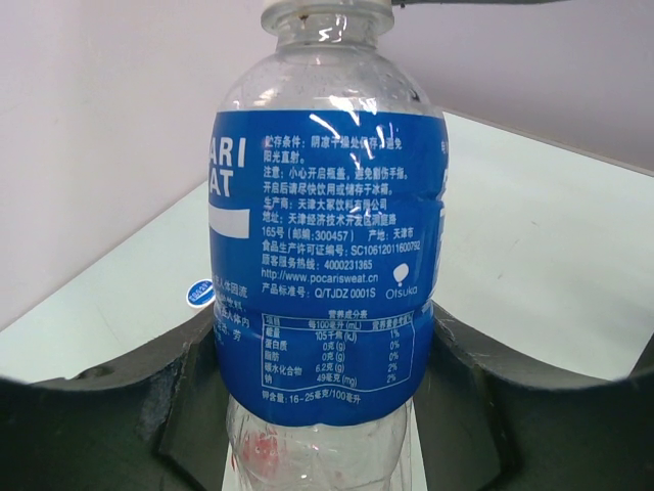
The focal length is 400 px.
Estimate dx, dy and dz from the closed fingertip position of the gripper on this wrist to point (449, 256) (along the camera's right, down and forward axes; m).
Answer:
(0.162, -0.007, 0.391)

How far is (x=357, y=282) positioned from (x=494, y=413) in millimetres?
35

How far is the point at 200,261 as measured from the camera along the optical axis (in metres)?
0.634

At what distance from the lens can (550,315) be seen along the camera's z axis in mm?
462

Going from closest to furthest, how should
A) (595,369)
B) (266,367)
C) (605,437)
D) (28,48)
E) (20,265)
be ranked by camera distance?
1. (605,437)
2. (266,367)
3. (595,369)
4. (28,48)
5. (20,265)

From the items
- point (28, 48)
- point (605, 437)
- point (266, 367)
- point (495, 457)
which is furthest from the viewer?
point (28, 48)

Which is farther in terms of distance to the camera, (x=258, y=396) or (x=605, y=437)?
(x=258, y=396)

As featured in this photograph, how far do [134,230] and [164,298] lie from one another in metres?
0.193

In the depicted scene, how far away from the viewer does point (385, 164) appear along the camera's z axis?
0.082 m

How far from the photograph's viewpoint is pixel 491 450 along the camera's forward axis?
7.1 cm

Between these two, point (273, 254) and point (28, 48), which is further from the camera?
point (28, 48)

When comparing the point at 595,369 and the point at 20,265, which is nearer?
the point at 595,369

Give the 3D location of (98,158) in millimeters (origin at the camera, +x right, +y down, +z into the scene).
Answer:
(-366, -143, 624)

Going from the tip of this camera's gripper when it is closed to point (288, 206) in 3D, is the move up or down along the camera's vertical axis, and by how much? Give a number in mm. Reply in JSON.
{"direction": "up", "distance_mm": 26}

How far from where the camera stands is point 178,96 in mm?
668

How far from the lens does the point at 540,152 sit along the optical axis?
62.7 cm

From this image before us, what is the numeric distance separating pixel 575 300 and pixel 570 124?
1.151ft

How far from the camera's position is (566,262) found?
19.67 inches

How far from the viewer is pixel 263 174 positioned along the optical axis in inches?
3.21

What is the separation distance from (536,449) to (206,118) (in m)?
0.759

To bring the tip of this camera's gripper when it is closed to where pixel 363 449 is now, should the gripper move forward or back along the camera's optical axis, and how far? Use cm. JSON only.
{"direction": "back", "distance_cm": 4.4}

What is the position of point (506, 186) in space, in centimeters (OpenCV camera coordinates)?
(26.4, -9.3, 59.8)

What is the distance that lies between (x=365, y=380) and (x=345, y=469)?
3.3cm

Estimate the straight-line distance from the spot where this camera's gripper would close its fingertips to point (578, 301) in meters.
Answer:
0.434

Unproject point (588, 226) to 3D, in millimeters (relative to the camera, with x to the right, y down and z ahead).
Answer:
(342, -29, 525)

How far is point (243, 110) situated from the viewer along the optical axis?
3.27 inches

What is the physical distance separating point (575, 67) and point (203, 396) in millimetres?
718
